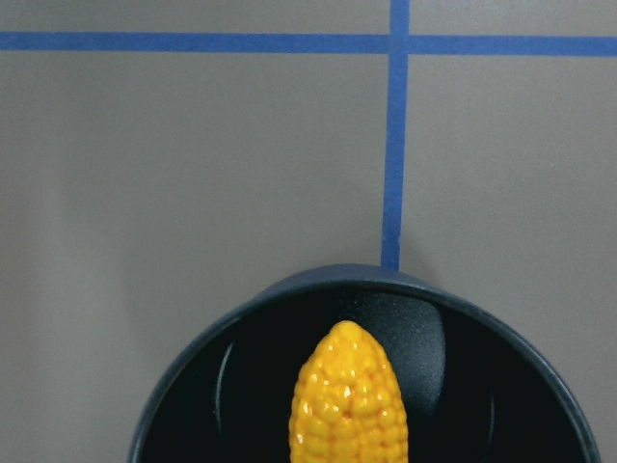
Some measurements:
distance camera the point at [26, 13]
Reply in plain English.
235 millimetres or so.

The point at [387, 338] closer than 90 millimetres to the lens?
No

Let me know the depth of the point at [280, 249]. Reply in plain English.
The camera is 239 millimetres from the point at [280, 249].

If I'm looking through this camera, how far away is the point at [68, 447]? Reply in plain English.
It's about 251 millimetres away.

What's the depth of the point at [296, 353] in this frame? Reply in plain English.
I'd estimate 229 millimetres.

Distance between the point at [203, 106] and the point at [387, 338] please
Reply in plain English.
Around 152 millimetres, point to point.

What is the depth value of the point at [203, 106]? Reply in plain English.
Depth: 235 millimetres.

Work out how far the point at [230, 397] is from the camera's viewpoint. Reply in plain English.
I'd estimate 233 millimetres.

